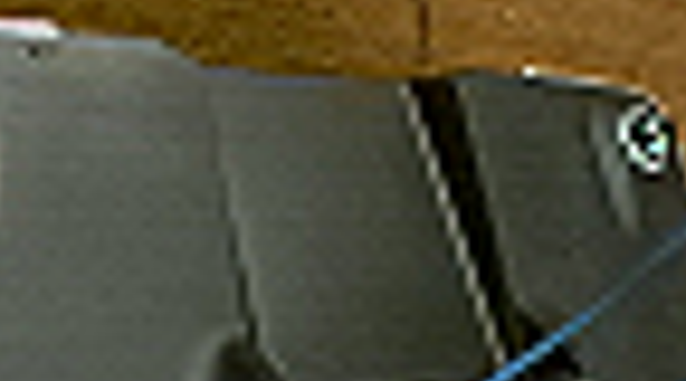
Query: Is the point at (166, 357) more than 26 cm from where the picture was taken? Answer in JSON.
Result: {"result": true}
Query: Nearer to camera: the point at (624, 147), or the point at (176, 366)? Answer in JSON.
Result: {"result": "point at (176, 366)"}
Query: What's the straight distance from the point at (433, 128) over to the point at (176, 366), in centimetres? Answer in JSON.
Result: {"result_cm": 28.8}
